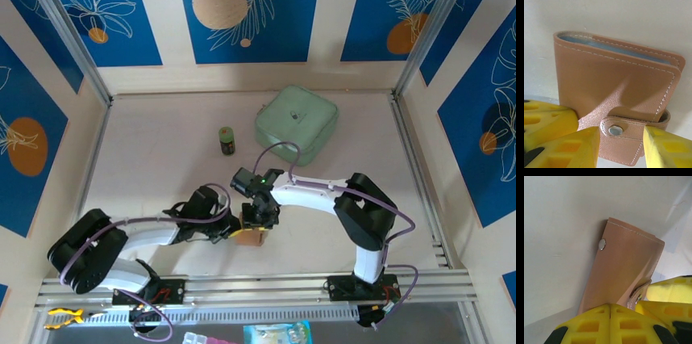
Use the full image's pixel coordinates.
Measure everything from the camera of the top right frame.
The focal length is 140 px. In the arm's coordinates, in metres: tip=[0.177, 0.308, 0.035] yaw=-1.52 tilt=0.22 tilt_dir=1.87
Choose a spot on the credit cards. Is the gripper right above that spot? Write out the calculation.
Credit cards: pixel (613, 47)
Spot straight below the gripper: (622, 131)
Offset right in the image: about -0.009 m
Offset up in the image: about 0.053 m
Image right, in the arm's axes = (cos(yaw), sin(yaw)) = (cos(-1.52), sin(-1.52)) = (0.051, -0.999)
Image up, in the arm's axes = (-sin(yaw), cos(yaw)) = (0.999, 0.051)
Move = offset right * image right + offset up * image up = -0.009 * (0.051, -0.999) + 0.053 * (0.999, 0.051) = (0.052, 0.012) m
Goal = tip + move = (0.177, 0.308) + (0.052, 0.012) = (0.229, 0.320) m
Length of the move = sqrt(0.052^2 + 0.012^2) = 0.053 m
Lined up (within 0.02 m)? 0.053 >= 0.02, so no
